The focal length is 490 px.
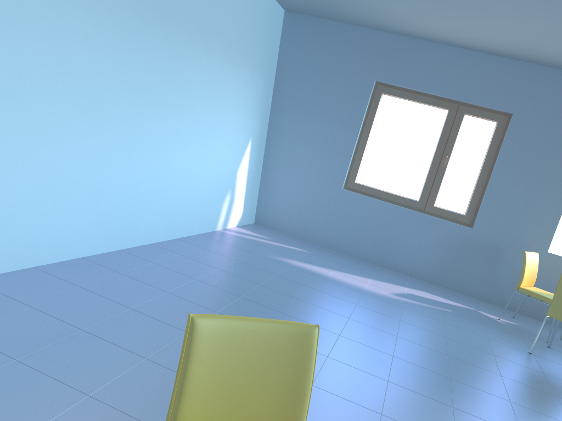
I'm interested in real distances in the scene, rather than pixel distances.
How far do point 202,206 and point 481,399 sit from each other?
2.82 m

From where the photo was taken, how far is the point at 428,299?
4685 millimetres

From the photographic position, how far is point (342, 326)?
10.9 feet

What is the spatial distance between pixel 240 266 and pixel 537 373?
2.34m

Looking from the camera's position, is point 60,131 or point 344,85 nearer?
point 60,131

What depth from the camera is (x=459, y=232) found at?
5257mm

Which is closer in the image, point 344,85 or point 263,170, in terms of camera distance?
point 344,85

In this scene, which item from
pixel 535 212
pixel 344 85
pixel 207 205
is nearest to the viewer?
pixel 207 205

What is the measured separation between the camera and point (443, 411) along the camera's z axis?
2501 mm

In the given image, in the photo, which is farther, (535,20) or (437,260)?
(437,260)

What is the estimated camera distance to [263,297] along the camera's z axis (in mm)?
3431

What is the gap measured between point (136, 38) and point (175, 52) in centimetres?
50

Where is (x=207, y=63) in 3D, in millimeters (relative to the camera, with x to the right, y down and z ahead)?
(-614, -1231, 4079)

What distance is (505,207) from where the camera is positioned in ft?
16.8

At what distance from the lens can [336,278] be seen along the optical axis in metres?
4.47

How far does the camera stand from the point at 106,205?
328 cm

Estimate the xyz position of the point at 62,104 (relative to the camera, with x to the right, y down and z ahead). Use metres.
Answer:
(-1.20, -0.58, 2.66)

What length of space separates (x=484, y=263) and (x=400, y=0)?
2830mm

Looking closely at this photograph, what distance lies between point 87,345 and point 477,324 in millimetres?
3368

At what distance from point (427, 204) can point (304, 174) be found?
56.1 inches

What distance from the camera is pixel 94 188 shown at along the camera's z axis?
10.2 ft

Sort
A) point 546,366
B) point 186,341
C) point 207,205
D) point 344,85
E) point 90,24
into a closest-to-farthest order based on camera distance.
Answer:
point 186,341, point 90,24, point 546,366, point 207,205, point 344,85

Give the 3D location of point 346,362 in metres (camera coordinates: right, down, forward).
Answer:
(0.37, 0.86, 2.76)
